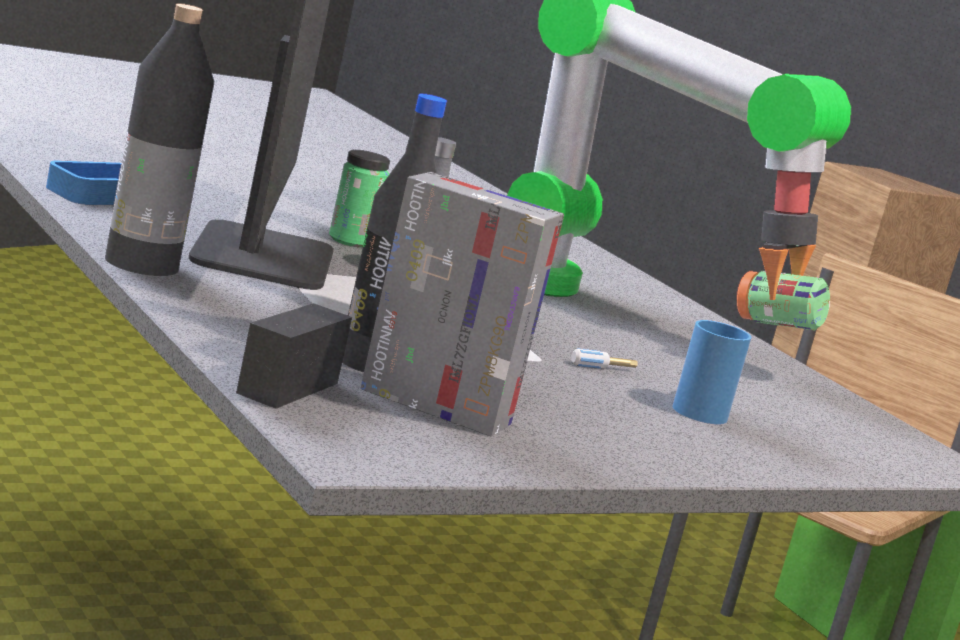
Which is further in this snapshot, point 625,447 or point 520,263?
point 625,447

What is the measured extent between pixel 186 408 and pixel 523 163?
189.0 cm

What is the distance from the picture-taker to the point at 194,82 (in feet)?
6.443

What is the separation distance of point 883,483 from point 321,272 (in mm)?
736

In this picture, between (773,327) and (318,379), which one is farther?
(773,327)

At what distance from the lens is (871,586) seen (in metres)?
3.763

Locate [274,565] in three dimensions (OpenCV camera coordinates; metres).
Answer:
(-0.426, 0.509, 3.571)

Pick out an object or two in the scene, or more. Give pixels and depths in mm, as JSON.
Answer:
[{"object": "jar", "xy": [357, 195], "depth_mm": 2348}, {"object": "screwdriver", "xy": [598, 359], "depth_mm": 2069}]

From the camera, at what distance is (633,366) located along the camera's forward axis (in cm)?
209.6

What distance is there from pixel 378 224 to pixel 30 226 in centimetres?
372.9

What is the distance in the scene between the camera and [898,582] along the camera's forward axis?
3697 mm

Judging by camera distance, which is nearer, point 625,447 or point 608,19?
point 625,447

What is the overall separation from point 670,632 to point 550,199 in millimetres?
1645

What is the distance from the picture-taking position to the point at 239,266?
2105 millimetres

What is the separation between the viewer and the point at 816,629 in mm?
3903

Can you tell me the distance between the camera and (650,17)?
17.988ft

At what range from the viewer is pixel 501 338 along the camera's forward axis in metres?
1.732

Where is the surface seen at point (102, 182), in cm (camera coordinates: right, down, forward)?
(-49.6, -18.1, 226.4)
